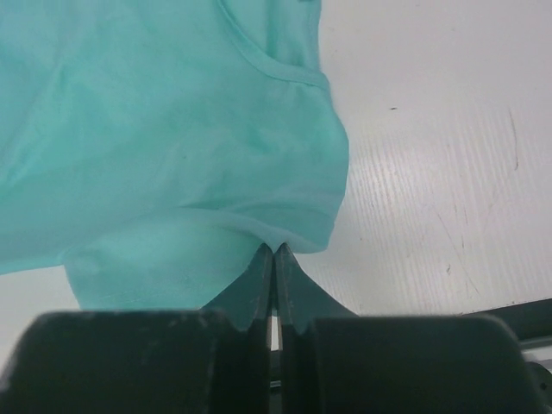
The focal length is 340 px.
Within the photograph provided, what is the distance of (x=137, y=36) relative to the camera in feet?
0.959

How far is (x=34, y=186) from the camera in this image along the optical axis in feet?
1.027

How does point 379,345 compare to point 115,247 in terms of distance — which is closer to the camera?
point 379,345

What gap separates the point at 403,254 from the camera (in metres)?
0.285

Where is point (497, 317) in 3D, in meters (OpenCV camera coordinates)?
(0.184, 0.089, 0.279)

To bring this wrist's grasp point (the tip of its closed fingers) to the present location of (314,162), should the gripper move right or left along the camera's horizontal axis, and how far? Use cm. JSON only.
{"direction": "right", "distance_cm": 3.2}

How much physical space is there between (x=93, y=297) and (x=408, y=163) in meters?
0.302

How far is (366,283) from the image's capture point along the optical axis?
0.290m

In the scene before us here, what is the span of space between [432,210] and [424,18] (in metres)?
0.156

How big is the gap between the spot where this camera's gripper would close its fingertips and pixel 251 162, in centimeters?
14.5

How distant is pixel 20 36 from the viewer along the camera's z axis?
1.014ft

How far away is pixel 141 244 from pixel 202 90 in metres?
0.143

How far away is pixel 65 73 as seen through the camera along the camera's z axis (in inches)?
11.78

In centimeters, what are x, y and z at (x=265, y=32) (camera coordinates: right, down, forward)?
(-1.0, -15.0, 27.9)

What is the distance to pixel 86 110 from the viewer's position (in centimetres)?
30.1

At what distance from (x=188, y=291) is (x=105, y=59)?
0.218m

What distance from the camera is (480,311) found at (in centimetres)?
28.1

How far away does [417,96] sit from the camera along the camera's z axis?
0.274 metres

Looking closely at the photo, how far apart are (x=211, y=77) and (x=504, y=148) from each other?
0.248 metres

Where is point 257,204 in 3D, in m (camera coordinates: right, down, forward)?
(-0.016, -0.006, 0.279)

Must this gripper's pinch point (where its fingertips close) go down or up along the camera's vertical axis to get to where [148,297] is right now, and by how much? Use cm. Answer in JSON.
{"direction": "down", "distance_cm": 5.9}

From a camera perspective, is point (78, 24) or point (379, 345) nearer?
point (379, 345)

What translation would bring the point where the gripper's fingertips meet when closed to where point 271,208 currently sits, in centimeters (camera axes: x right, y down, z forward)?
(-0.3, -2.0, 12.9)

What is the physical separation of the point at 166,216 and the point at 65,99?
0.145 m

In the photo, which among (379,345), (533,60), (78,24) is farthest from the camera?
(78,24)

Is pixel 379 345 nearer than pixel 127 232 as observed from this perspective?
Yes

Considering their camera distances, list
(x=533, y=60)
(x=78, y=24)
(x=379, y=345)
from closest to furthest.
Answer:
(x=379, y=345), (x=533, y=60), (x=78, y=24)
